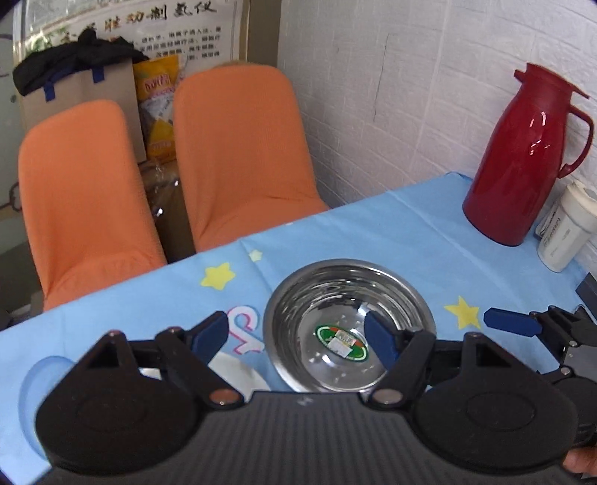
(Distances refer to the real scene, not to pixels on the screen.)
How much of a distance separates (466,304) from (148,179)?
910mm

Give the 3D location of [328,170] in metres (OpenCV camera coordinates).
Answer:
(0.070, -0.271, 0.951)

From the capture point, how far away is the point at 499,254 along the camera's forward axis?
354 millimetres

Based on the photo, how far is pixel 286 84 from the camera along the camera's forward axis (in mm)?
683

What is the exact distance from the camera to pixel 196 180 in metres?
0.641

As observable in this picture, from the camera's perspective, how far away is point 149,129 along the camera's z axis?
0.783 meters

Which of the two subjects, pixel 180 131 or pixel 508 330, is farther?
pixel 180 131

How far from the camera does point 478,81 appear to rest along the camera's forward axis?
1.304ft

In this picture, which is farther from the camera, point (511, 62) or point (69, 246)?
point (69, 246)

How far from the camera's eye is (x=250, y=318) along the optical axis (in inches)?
10.07

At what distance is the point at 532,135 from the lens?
274 millimetres

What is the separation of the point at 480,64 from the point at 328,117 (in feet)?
1.780

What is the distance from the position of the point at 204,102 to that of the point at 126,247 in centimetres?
40.7

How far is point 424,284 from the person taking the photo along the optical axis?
30.2 centimetres

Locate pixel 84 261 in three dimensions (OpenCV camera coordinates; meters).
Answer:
(-0.588, 0.035, 0.556)

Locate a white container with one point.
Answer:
[563, 228]

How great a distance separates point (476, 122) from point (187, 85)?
2.158 ft

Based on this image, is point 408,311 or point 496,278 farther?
point 496,278
